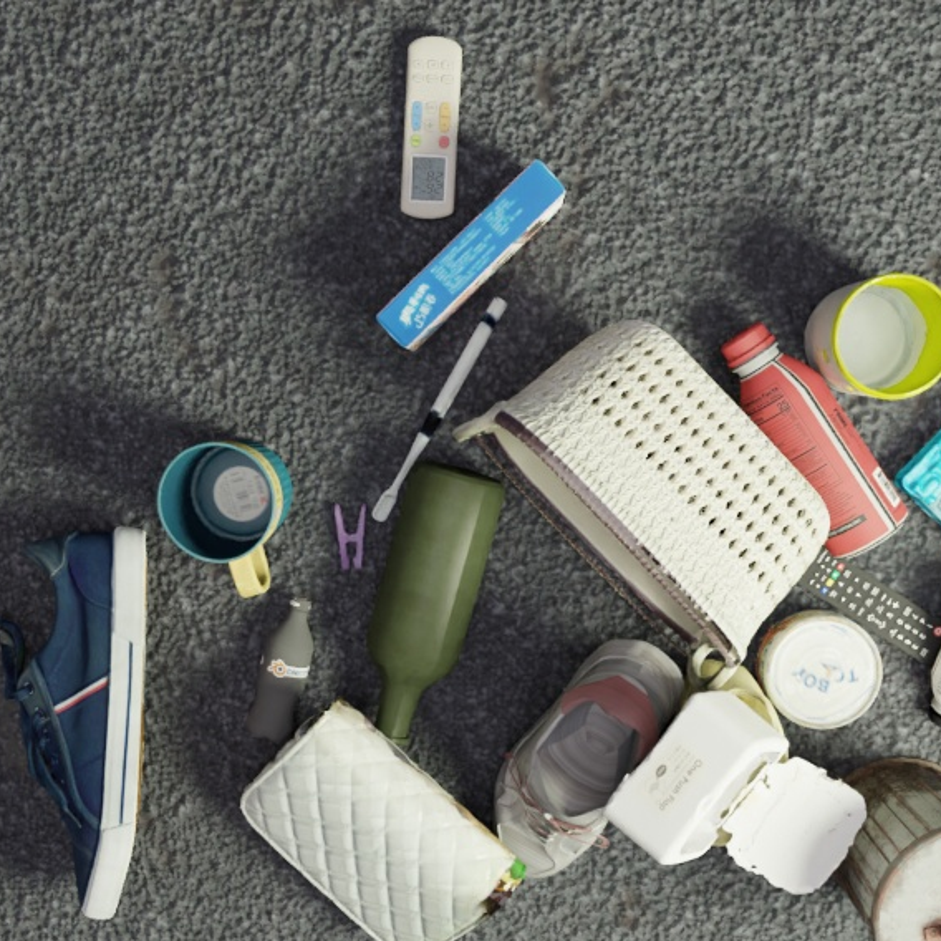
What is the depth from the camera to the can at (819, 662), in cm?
112.3
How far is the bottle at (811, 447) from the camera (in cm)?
108.8
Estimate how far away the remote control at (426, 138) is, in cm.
108.9
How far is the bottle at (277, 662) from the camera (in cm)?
114.5
